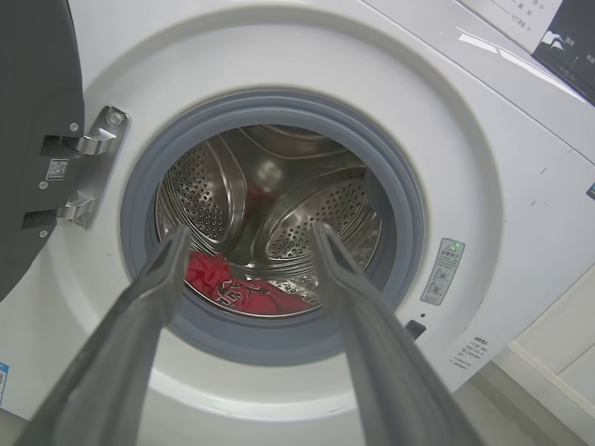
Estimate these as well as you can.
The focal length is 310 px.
distance pixel (295, 182) to the clothes at pixel (233, 291):
29.2 cm
distance pixel (185, 342) to pixel (341, 47):
38.9 cm
distance pixel (119, 177) to pixel (55, 117):
10.4 cm
distance pixel (470, 33) to pixel (364, 306):
28.9 cm
range to the clothes at pixel (233, 291):
56.2 cm
